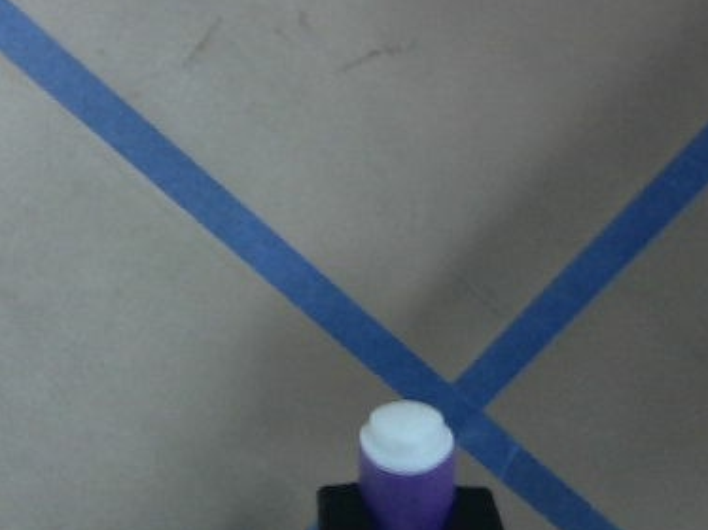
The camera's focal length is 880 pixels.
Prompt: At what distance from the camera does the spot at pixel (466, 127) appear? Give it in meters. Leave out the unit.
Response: 0.195

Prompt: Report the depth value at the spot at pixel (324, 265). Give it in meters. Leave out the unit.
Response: 0.203

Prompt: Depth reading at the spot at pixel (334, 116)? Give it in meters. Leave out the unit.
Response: 0.194

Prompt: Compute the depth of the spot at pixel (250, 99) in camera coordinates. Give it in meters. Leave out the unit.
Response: 0.194

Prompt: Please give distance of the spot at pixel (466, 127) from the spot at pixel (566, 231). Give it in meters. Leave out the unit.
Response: 0.033

